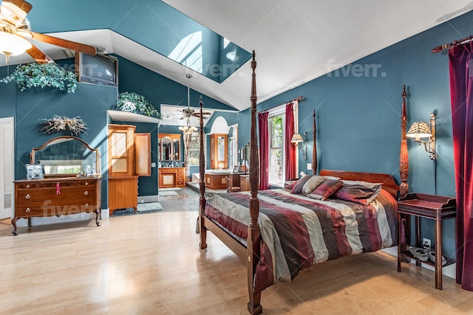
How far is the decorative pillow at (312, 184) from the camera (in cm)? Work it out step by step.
Edges: (303, 194), (322, 176)
Physical size ≈ 38.9 cm
Apparent size = √((322 - 303)² + (194 - 176)²) = 26 px
Focal length ≈ 240 px
Depth = focal length × physical size / apparent size = 240 × 38.9 / 26 = 359.1 cm
